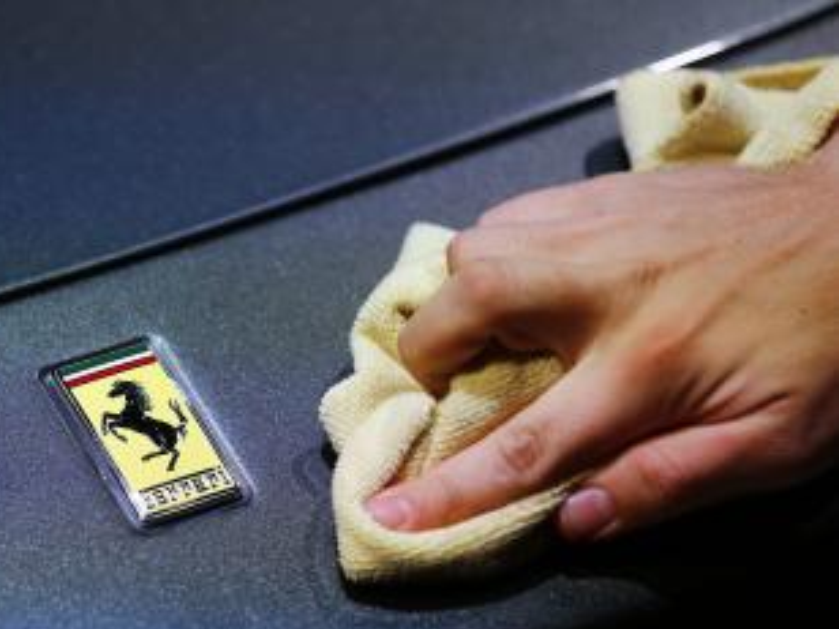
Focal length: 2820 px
[INFO] the ferrari badge range from camera: 93.9 cm
